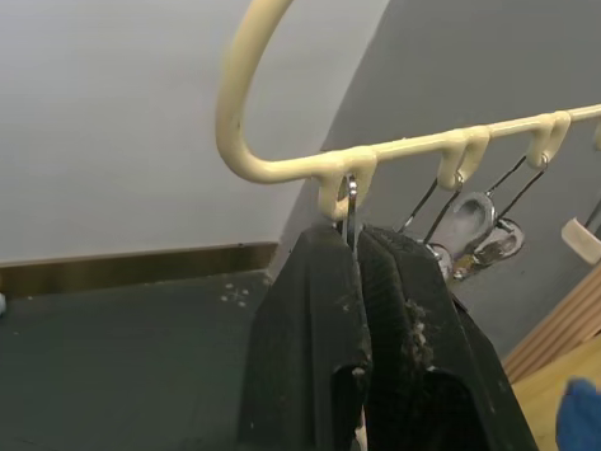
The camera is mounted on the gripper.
depth of pixel (230, 98)
Tell me briefly.
Answer: Along the camera's viewing axis, pixel (230, 98) is 3.4 inches out.
Estimate how far from the lens pixel (318, 258) is. Tell me briefly.
Answer: Pixel (318, 258) sits 3.1 inches from the camera.
Camera-to-pixel (473, 385) range? Use a full sentence.
Answer: From the viewpoint of this photo, pixel (473, 385) is 2.4 inches away.
From this vantage point, how far off is pixel (454, 322)? Tell me briefly.
Answer: The distance from the camera to pixel (454, 322) is 2.7 inches.
Depth to pixel (311, 243), please. Tell me briefly.
Answer: The picture puts pixel (311, 243) at a depth of 3.3 inches.
Which one is less deep in the scene, pixel (36, 299) or pixel (379, 348)? Use a full sentence.
Answer: In this photo, of pixel (36, 299) and pixel (379, 348), the one closer to the camera is pixel (379, 348).
how far pixel (36, 299) from pixel (230, 98)
Tell me briefly.
Answer: As the crow flies, pixel (36, 299) to pixel (230, 98) is 41.5 inches.
